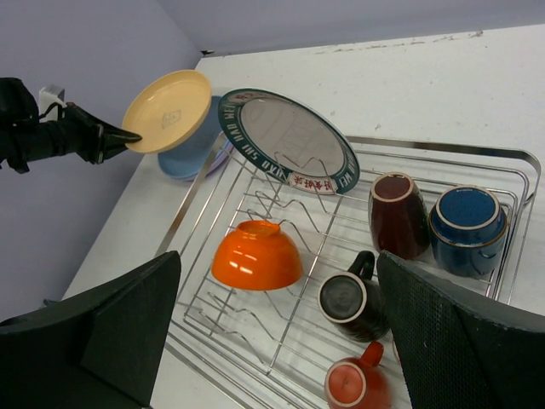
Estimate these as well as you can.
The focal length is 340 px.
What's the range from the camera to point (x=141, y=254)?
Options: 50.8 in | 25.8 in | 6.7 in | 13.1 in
25.8 in
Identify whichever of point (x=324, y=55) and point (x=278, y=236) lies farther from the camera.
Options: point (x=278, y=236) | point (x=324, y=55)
point (x=324, y=55)
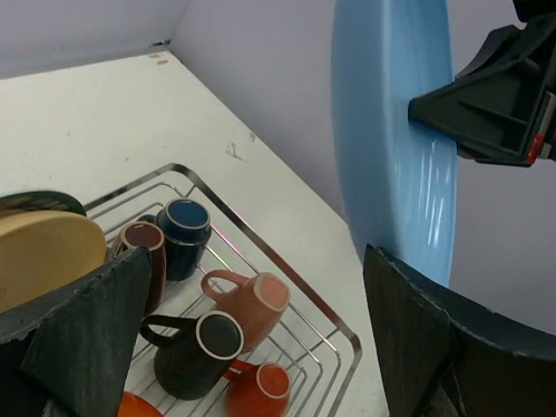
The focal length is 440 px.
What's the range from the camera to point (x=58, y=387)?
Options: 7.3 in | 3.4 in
3.4 in
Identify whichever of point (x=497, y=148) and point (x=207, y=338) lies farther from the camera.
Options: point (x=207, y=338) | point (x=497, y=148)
point (x=207, y=338)
